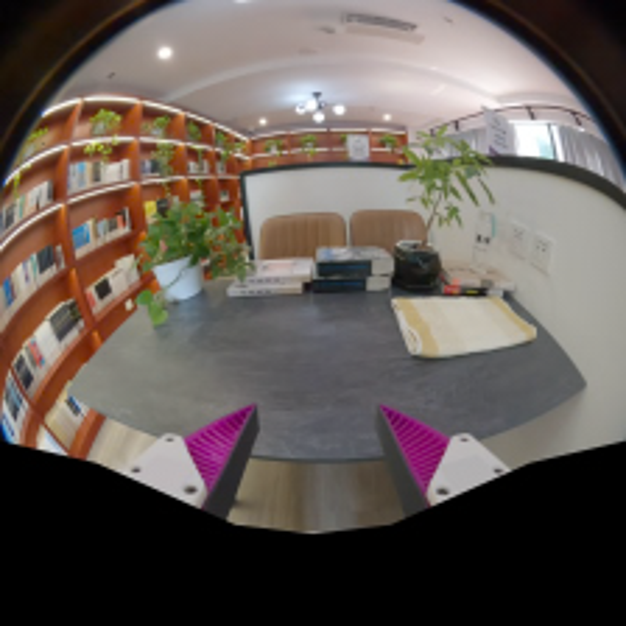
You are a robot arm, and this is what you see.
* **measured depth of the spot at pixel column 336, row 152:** 158 inches
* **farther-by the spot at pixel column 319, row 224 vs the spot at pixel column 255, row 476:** 9 inches
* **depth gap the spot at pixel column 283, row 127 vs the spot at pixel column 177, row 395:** 134 inches
